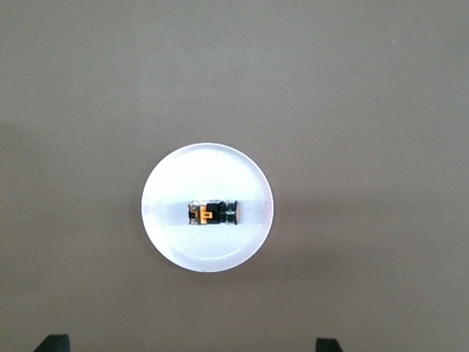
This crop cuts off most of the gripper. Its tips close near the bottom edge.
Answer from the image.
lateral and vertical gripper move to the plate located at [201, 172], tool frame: 17 millimeters to the left, then 43 millimeters up
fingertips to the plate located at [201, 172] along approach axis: 438 millimeters
